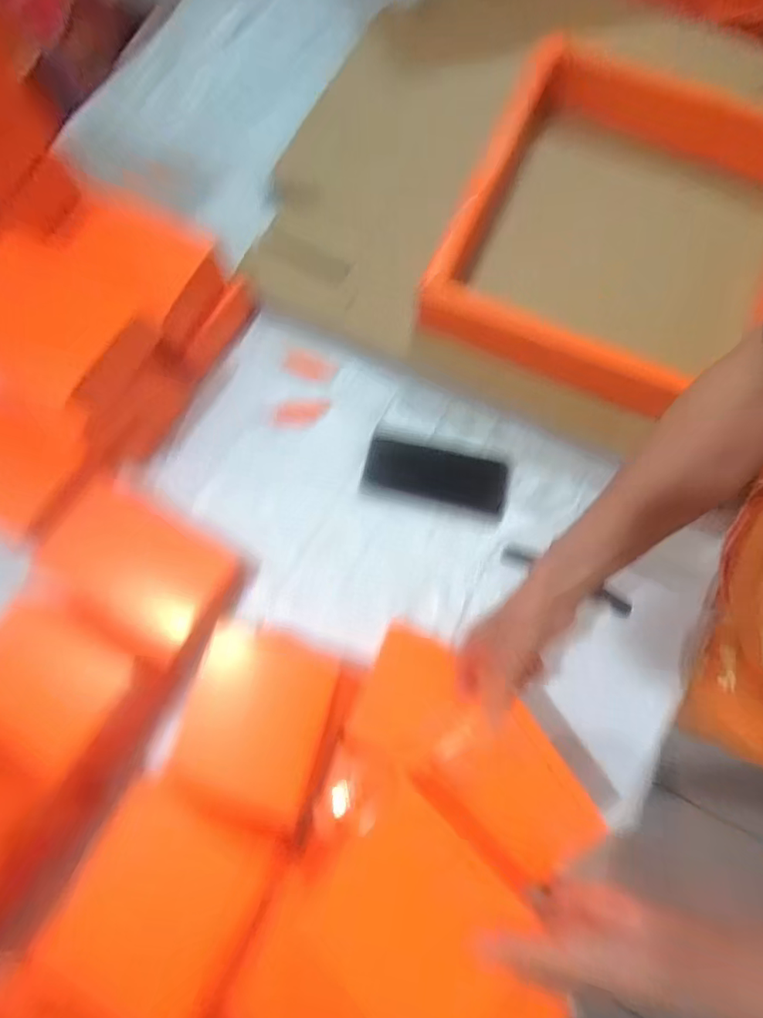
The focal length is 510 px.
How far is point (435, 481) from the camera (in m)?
0.576
